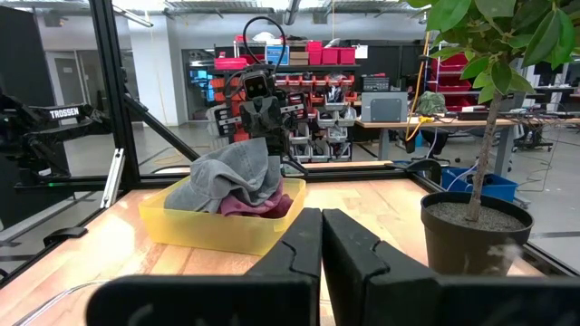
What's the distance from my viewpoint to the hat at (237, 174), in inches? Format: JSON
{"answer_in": 18.9}
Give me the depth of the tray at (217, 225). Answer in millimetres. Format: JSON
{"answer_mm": 444}
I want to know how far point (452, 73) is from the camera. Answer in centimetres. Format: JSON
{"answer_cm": 395.8}
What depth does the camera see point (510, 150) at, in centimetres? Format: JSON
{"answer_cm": 278.8}
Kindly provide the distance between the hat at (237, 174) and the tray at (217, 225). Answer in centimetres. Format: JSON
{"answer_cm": 8.8}
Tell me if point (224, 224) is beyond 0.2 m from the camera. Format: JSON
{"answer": true}
